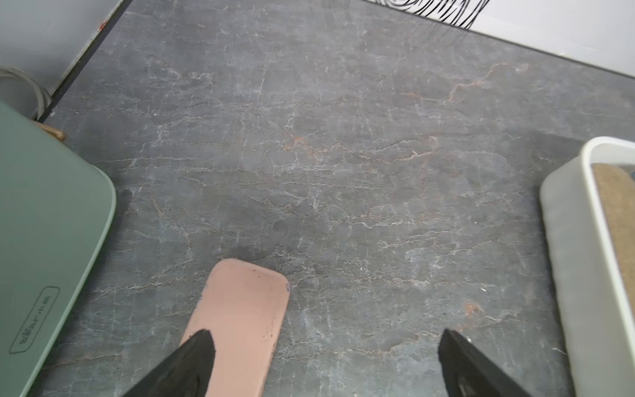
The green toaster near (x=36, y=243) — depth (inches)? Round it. 7 in from the camera.
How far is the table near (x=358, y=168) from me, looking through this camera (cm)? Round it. Its depth is about 29 cm.
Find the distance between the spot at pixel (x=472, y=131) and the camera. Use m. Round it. Roughly 0.34 m.
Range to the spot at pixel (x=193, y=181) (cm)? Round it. 27 cm.
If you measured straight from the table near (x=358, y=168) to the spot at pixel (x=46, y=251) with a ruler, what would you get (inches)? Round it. Around 11 in.
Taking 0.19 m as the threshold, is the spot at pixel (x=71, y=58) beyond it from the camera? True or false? true
